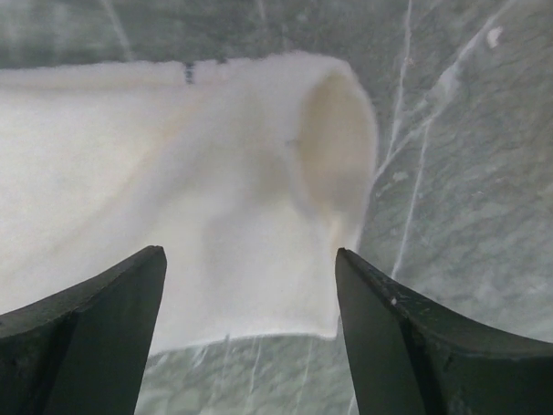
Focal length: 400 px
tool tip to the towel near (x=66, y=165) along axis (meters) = 0.053
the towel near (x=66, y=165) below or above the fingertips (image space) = above
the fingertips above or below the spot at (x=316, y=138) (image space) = below
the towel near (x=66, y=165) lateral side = left
